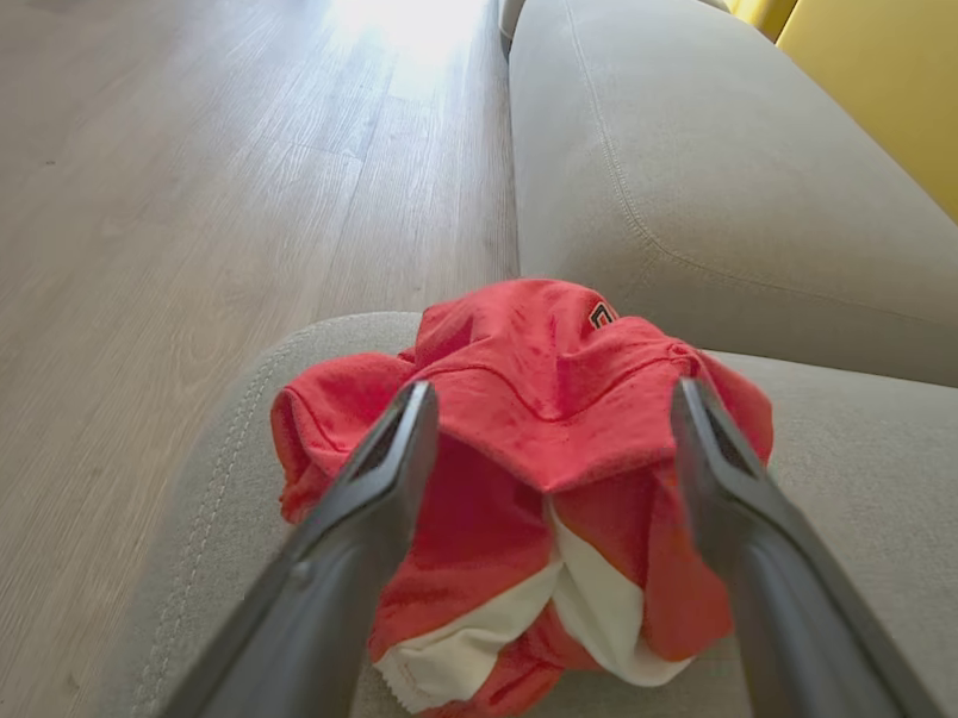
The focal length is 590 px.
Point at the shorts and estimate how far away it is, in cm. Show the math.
Position in the image: (526, 339)
Edges: (487, 287), (573, 668)
Apparent size = sqrt((573 - 487)**2 + (668 - 287)**2) = 391 px
Physical size ~ 14.2 cm
Distance from the camera = focal length * physical size / apparent size = 590 * 14.2 / 391 = 21.4 cm
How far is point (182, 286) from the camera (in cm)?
79.1
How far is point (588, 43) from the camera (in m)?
0.931
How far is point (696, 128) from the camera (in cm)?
73.4
